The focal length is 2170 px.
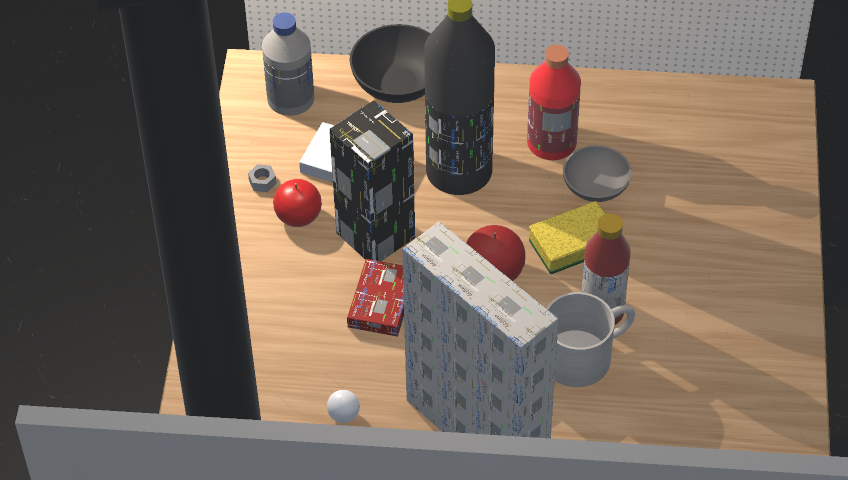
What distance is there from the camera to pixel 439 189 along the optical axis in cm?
284.4

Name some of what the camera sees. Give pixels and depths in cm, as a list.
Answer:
- sponge (565,236): 275.6 cm
- nut (262,173): 285.8 cm

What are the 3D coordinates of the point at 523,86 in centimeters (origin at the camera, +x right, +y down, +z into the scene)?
(13.6, -21.0, 295.8)

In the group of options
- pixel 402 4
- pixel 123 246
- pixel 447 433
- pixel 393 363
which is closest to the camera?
pixel 447 433

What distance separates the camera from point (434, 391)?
2559 mm

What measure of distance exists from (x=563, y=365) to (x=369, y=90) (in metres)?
0.509

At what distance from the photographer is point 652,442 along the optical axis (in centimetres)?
259.8

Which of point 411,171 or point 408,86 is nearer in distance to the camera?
point 411,171

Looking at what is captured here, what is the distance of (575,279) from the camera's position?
2.752m

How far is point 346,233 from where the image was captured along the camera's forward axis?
277.6 cm

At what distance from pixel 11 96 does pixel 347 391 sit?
1636 mm

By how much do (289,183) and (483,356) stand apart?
1.616ft

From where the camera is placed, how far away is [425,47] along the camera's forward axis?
8.799 feet

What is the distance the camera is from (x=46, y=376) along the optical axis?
3.634 metres

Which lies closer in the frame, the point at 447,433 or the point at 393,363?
the point at 447,433

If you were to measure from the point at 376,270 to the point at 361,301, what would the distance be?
5.2cm

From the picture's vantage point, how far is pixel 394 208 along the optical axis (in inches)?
106.82

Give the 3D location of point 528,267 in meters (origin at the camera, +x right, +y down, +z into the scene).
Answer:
(0.133, 0.035, 2.764)
